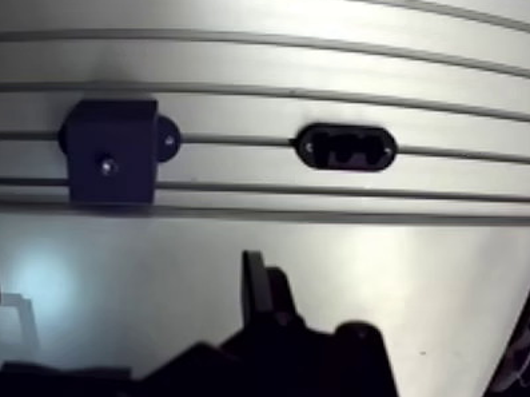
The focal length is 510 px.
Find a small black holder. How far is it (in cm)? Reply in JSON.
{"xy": [116, 138], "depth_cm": 41.7}
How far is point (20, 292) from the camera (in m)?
0.547
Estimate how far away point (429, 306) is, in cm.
57.6
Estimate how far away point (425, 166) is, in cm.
51.0
